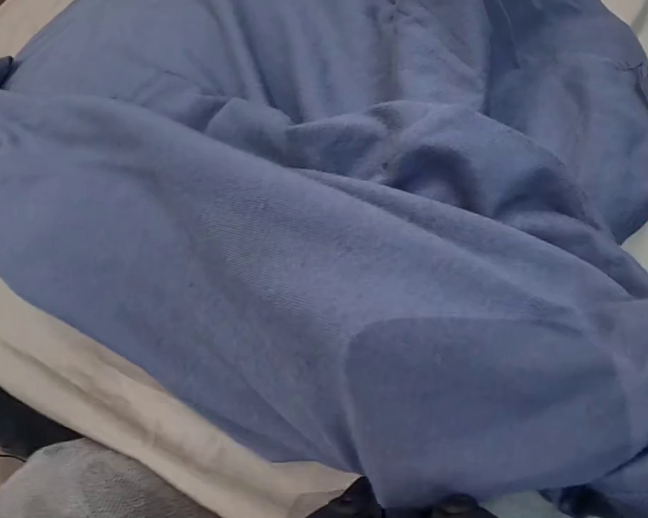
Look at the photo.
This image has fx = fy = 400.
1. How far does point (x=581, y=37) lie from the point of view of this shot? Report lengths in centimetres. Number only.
18.2
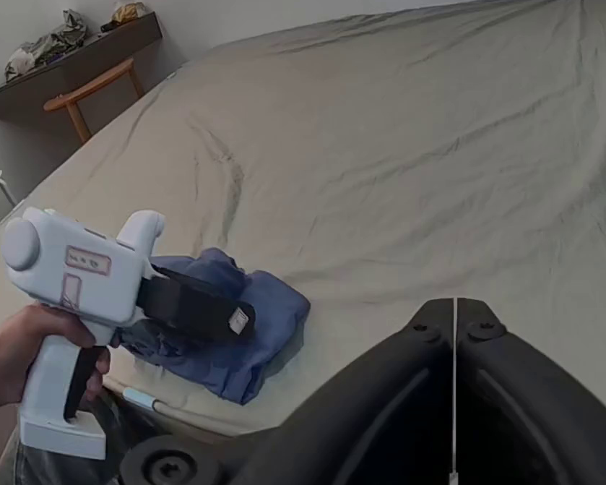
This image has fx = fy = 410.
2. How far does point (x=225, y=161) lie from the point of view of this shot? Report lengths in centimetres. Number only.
80.7
